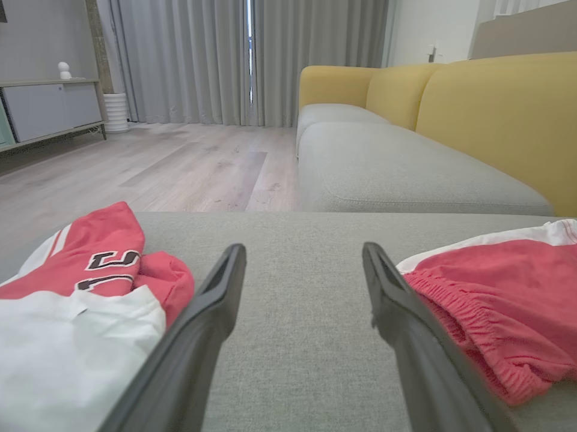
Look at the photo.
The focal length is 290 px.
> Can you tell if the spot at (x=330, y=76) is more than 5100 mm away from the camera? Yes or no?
No
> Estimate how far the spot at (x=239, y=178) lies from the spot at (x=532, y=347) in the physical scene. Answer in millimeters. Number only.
1695
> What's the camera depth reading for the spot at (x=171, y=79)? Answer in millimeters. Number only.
3418
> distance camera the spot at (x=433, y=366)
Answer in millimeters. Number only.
65
